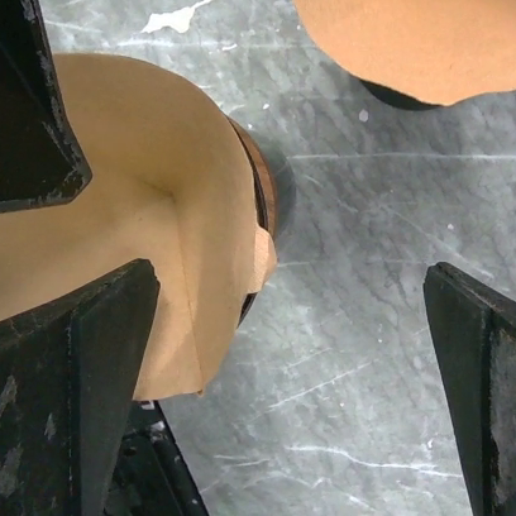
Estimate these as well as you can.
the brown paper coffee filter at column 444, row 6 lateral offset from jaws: 4.7 cm right
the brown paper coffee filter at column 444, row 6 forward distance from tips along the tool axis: 7.3 cm
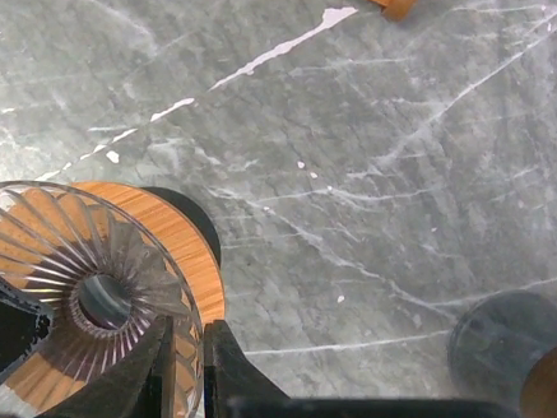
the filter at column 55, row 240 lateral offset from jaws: 5.8 cm left
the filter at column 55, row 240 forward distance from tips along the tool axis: 4.7 cm
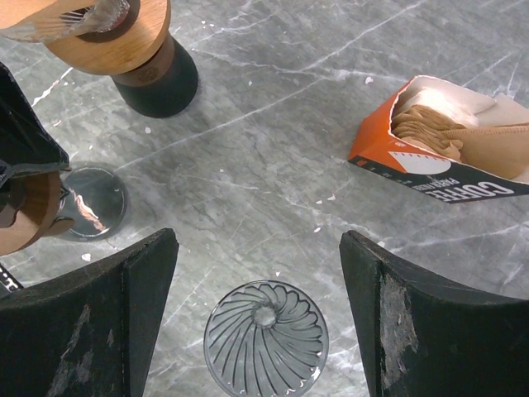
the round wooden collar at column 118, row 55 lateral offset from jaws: 10.8 cm left
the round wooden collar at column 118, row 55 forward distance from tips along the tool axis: 14.6 cm
